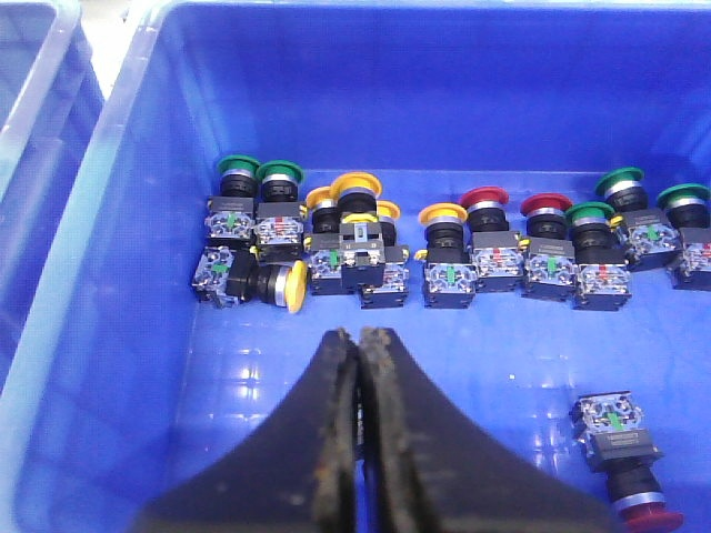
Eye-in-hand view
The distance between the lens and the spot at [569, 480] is 343 millimetres.
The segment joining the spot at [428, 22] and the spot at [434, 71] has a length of 39 millimetres.
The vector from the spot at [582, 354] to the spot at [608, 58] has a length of 206 millimetres.
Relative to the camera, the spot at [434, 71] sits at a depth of 384 millimetres.
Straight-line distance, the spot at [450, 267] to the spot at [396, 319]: 56 millimetres.
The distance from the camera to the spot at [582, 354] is 388 millimetres.
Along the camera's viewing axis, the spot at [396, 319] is 404 millimetres out.
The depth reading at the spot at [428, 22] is 353 millimetres.
